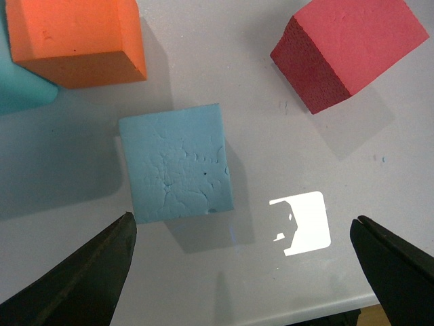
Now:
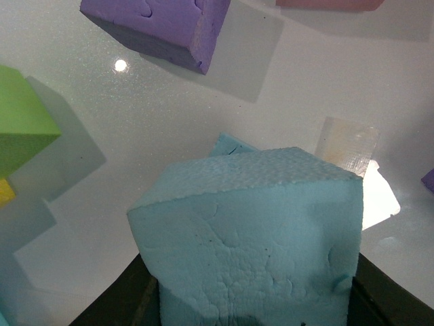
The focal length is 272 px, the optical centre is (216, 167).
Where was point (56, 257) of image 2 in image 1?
out of view
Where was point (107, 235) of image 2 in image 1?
out of view
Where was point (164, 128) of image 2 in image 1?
out of view
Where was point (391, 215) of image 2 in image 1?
out of view
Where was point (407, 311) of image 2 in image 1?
on the gripper
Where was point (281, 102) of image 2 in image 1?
out of view
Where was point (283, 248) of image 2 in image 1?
moved
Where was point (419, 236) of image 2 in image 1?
out of view
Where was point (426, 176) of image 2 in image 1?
out of view
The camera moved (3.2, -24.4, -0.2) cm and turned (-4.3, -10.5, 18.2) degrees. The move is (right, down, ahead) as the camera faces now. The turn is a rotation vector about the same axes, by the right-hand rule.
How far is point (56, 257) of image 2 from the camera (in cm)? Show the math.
In image 1: out of view, so can't triangulate
Depth by eye ≈ 21.4 cm
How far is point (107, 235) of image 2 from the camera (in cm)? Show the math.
In image 1: out of view, so can't triangulate
Depth by eye ≈ 20.8 cm
